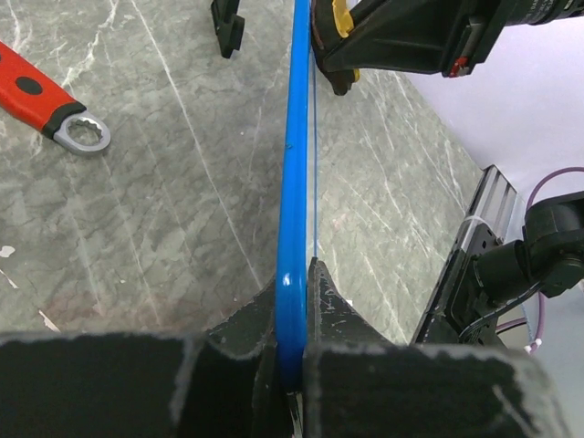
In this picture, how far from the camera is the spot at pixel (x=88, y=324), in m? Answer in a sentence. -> Measured from the camera, the spot at pixel (x=88, y=324) is 0.231 metres away.
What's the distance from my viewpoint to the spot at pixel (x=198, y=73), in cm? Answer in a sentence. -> The depth of the spot at pixel (x=198, y=73) is 36.9 centimetres.
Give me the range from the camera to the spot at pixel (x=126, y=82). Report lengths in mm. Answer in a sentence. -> The z-distance from the camera to the spot at pixel (x=126, y=82) is 320 millimetres.
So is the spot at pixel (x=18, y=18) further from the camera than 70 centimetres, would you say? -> no
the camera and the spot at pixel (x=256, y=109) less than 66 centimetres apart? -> yes
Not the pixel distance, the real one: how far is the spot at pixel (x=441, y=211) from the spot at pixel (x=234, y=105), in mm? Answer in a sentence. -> The actual distance between the spot at pixel (x=441, y=211) and the spot at pixel (x=234, y=105) is close to 298 millimetres.
